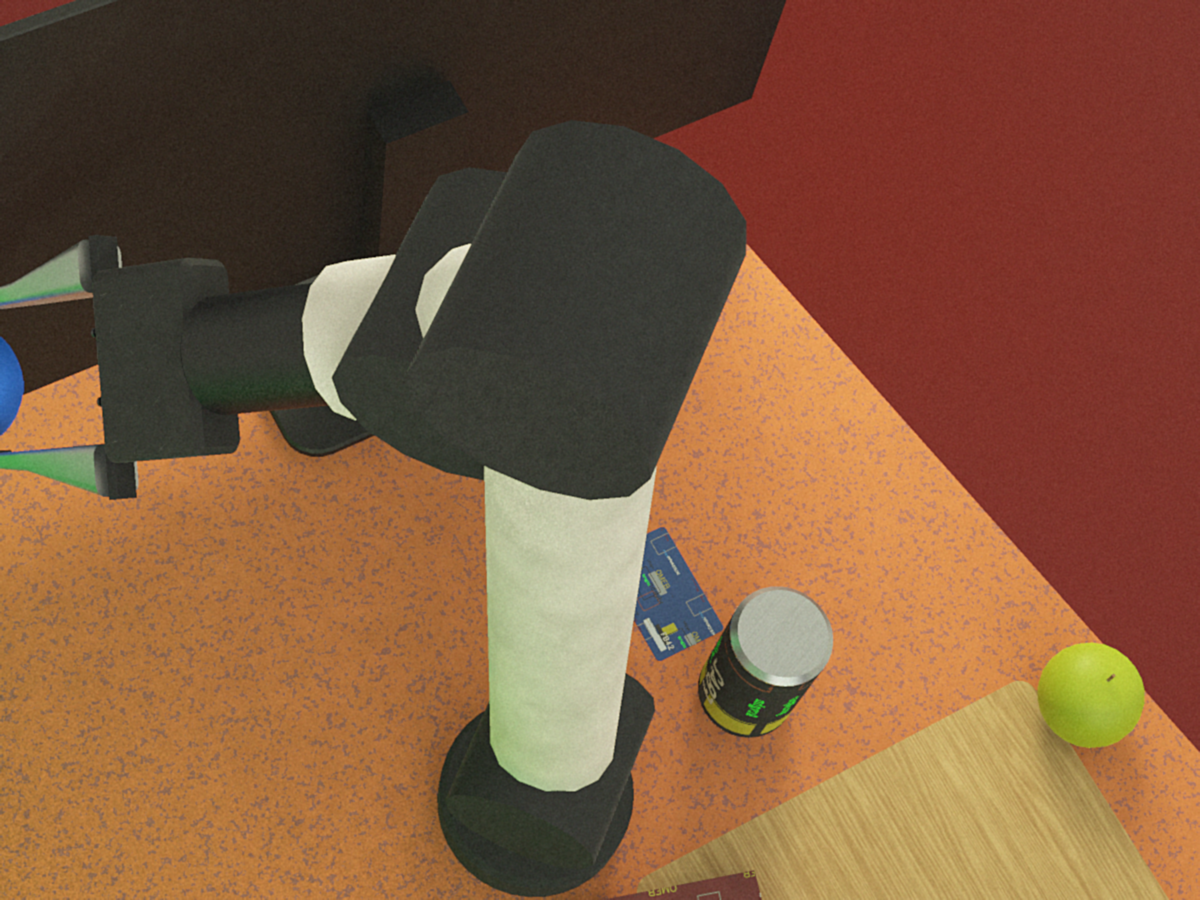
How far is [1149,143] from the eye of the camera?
2585 mm

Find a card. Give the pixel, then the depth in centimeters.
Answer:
[671, 600], 137.1 centimeters

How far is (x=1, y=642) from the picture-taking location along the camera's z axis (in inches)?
51.03

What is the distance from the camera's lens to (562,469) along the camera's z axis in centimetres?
73.1

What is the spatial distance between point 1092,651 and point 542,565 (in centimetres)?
60.1

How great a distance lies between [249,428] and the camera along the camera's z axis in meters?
1.383

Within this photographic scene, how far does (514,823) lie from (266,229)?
397 millimetres

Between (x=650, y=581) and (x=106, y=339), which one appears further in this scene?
(x=650, y=581)

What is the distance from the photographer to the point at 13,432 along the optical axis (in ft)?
4.456

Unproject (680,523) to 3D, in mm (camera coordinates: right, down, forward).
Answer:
(57, 52, 1398)

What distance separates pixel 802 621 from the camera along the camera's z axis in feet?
4.090

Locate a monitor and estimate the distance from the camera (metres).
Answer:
[311,129], 1.162 metres

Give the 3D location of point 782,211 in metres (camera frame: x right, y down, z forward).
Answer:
(0.227, -0.296, 2.464)

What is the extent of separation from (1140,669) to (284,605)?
1.261m

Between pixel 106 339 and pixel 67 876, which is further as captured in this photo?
pixel 67 876

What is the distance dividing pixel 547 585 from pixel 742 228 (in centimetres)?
21.3

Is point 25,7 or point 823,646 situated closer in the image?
point 823,646

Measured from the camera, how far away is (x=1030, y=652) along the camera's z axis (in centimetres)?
139.3

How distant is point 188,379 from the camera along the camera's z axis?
936 mm
